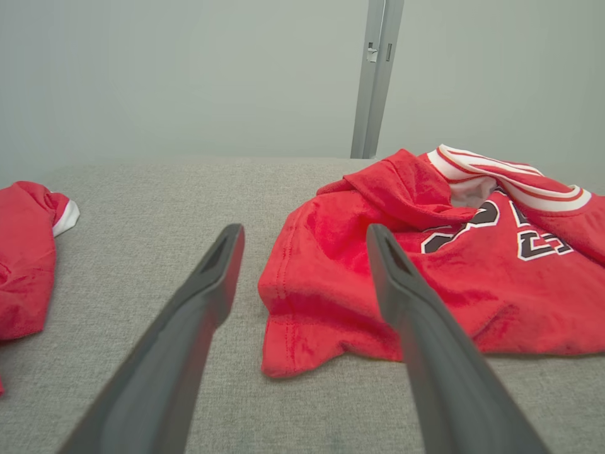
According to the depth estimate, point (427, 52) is 657 millimeters from the camera.
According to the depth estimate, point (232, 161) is 436 millimeters from the camera.
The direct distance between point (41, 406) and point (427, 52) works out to 811 millimeters.
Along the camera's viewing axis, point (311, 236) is 234 millimeters out.
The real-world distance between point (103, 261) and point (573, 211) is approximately 404 millimeters.
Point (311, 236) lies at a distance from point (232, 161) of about 250 millimeters.
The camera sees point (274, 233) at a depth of 288 millimeters.
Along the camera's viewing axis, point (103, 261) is 253 millimeters out.
